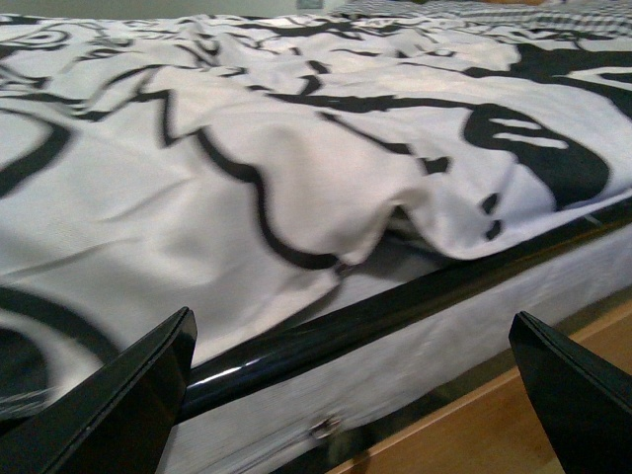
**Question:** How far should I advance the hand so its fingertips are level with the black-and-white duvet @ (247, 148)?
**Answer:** ~3 inches

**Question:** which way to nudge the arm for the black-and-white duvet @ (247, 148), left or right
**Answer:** left

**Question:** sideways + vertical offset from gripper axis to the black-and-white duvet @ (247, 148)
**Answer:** 1 inch left, then 1 inch up

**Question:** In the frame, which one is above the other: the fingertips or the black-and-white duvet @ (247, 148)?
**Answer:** the black-and-white duvet @ (247, 148)

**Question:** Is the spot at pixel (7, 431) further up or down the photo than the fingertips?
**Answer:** down

